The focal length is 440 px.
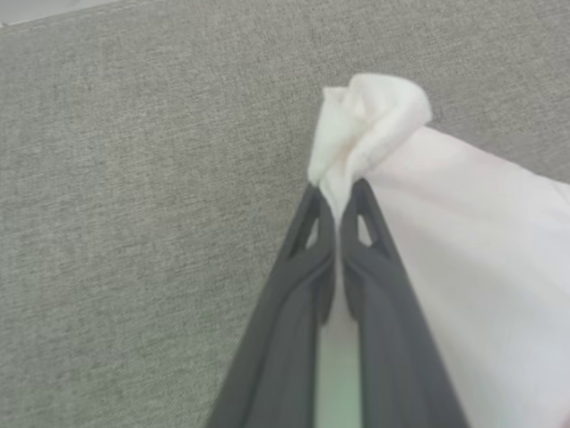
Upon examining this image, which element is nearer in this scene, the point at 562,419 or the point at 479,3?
the point at 562,419

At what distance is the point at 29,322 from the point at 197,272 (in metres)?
0.056

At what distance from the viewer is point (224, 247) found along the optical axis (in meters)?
0.161

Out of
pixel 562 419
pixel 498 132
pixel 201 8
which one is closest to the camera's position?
pixel 562 419

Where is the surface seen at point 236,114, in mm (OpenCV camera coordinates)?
(-19, -39, 172)

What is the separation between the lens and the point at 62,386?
0.158 m

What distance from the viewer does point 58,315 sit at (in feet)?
0.533

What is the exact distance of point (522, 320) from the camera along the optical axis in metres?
0.136

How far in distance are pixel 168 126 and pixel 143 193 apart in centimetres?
2.7

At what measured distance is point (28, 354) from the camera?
0.161 metres

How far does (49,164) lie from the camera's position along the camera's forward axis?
0.174m

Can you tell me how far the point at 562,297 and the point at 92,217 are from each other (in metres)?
0.163

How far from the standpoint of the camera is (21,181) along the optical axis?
17.3 cm

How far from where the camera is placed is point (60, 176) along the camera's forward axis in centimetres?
17.3

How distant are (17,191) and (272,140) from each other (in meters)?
0.092

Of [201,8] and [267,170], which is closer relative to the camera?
[267,170]

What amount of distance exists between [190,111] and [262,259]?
0.064m

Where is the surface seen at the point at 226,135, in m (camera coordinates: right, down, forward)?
(-0.022, -0.030, 0.170)

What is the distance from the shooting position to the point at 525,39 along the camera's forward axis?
0.168 meters

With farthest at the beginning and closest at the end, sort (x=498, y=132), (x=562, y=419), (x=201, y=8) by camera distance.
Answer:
1. (x=201, y=8)
2. (x=498, y=132)
3. (x=562, y=419)

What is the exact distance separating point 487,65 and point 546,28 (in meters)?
0.036

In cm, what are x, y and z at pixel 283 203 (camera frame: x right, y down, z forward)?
(0.0, -0.4, 16.2)
